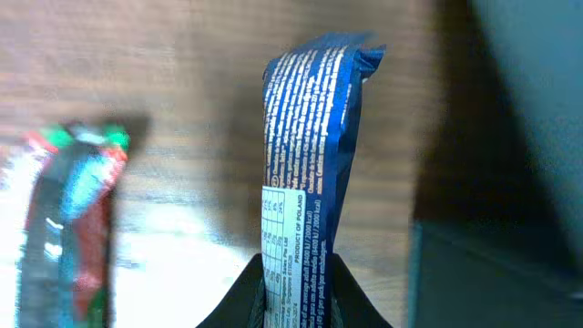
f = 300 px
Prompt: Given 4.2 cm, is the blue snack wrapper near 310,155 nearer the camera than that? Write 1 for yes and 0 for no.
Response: 0

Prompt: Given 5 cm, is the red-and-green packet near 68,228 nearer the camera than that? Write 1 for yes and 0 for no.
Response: 0

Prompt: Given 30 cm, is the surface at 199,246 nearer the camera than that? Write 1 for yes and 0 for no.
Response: 1

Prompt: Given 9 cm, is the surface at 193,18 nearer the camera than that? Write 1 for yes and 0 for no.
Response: 0

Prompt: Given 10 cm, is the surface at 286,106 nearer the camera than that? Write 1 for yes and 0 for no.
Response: 1

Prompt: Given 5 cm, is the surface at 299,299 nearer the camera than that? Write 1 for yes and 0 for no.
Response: 0

